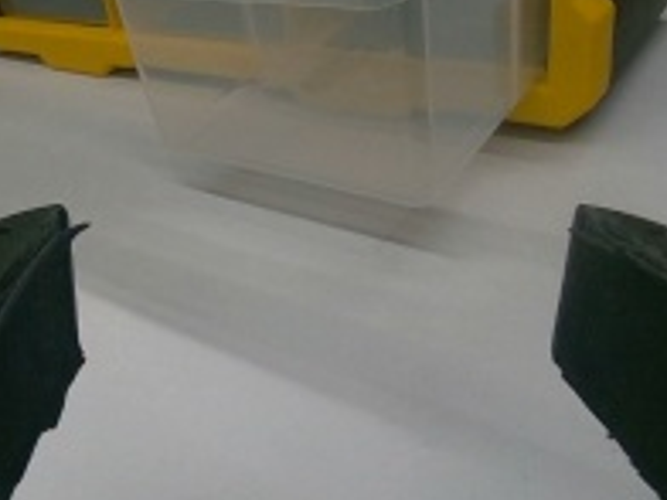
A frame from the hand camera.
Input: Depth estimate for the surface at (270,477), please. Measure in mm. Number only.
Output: 178
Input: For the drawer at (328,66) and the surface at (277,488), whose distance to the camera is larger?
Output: drawer at (328,66)
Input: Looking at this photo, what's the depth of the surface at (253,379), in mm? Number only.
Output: 205
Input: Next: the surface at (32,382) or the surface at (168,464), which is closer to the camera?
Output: surface at (32,382)
